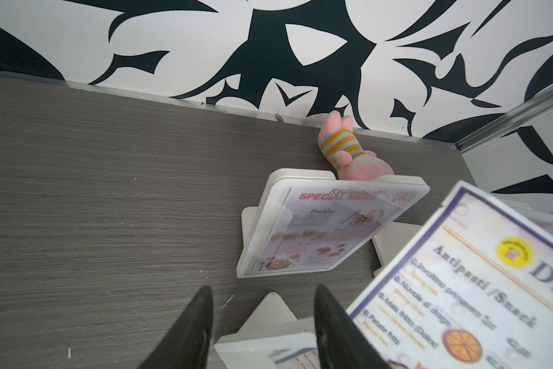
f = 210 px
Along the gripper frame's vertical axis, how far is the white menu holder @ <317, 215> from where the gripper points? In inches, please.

down 1.6 inches

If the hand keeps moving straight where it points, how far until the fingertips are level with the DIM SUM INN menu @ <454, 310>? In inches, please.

roughly 0.9 inches

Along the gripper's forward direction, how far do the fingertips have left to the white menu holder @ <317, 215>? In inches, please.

roughly 4.5 inches

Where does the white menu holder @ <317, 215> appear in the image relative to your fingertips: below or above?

above

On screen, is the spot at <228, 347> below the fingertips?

yes

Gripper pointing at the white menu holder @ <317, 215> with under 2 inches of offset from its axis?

no

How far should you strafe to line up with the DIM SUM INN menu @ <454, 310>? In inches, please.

right 4.9 inches

